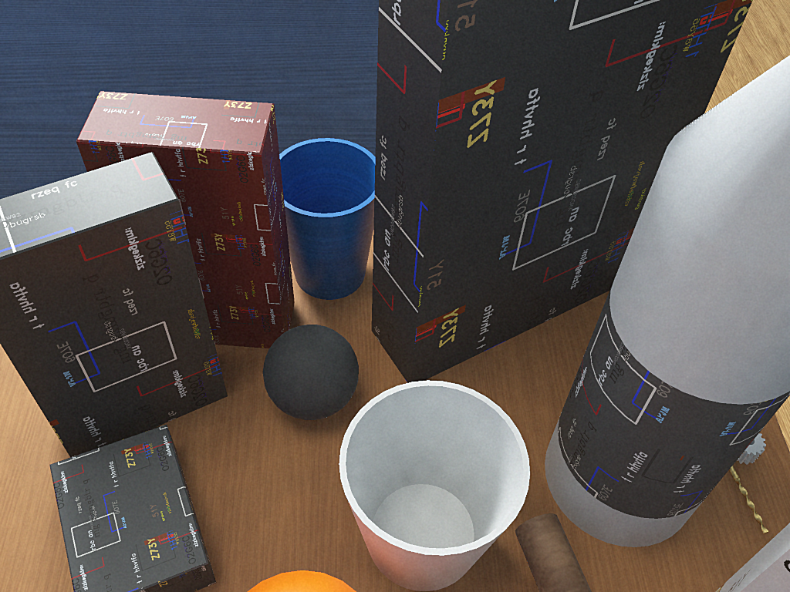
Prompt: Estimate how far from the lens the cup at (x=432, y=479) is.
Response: 18 inches

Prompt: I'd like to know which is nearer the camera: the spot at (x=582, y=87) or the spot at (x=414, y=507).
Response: The spot at (x=582, y=87)

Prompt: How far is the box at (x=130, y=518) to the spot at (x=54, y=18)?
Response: 23 inches

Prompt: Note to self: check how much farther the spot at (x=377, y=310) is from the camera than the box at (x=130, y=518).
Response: 3 inches

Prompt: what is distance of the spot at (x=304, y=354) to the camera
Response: 18 inches

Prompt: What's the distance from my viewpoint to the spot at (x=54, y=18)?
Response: 31 inches

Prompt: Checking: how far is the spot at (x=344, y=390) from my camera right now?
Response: 18 inches

